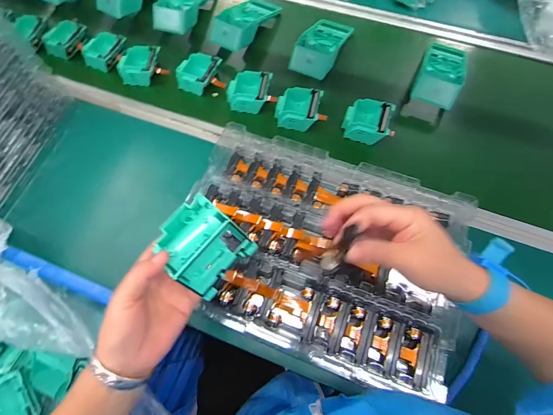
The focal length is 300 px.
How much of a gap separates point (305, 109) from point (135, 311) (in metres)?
0.473

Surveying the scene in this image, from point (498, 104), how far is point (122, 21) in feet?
3.301

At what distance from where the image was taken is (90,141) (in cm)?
61.5

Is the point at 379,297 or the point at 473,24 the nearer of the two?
the point at 379,297

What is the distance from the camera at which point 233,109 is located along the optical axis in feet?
1.970

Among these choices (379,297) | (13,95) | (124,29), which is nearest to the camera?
(379,297)

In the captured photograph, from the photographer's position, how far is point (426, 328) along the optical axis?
0.364 metres

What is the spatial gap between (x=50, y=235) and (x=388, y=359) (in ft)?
2.039

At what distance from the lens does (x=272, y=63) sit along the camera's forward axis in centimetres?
66.6

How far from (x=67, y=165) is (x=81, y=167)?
25 millimetres

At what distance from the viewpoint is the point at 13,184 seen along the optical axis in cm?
52.9

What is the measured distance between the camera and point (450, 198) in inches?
16.58

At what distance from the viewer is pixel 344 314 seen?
370 millimetres

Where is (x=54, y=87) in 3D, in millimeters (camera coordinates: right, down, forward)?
(-412, -222, 561)

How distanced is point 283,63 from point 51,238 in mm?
592

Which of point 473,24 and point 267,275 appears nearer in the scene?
point 267,275

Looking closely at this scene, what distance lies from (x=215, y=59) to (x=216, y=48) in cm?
9.1

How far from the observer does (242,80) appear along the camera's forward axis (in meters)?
0.601

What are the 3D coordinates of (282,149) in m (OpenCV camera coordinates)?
(0.009, -0.092, 0.476)

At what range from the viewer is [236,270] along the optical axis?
394mm

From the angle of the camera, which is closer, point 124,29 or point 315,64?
point 315,64

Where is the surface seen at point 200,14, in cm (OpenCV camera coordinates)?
(-18.2, -46.3, 72.5)

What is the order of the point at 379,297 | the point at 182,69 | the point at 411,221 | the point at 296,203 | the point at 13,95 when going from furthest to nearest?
1. the point at 182,69
2. the point at 13,95
3. the point at 296,203
4. the point at 379,297
5. the point at 411,221
